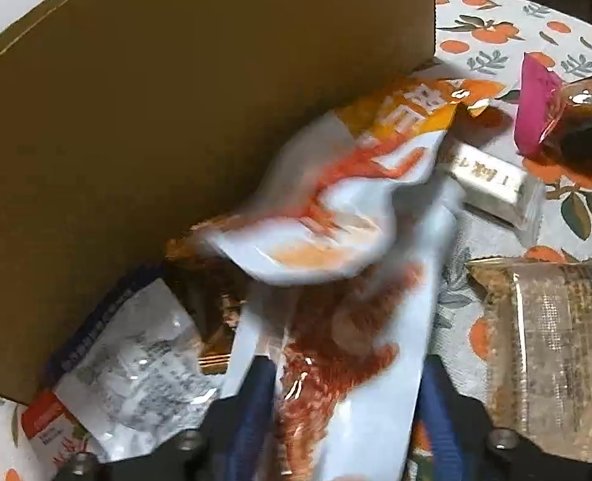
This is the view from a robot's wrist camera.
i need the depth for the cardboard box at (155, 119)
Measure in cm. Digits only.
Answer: 12.3
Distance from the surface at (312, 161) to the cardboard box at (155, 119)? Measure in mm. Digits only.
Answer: 68
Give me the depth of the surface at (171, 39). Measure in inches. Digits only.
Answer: 4.3
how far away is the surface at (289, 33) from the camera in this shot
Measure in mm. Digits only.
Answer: 141
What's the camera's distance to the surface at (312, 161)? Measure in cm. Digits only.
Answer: 16.0
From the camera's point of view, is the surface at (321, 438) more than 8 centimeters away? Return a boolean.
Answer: true
